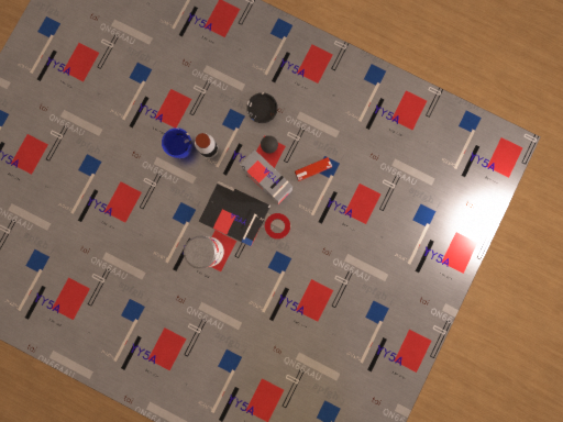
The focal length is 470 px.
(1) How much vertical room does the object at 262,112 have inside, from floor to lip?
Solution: 9mm.
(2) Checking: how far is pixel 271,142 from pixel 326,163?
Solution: 131mm.
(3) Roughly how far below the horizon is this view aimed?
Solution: 85°.
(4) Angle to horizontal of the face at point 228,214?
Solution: 0°.
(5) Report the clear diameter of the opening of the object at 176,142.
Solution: 58mm.
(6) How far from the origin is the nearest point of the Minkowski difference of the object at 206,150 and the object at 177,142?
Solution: 11mm.
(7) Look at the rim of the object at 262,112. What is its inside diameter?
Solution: 65mm.
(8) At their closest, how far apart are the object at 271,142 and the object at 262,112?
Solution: 33mm.
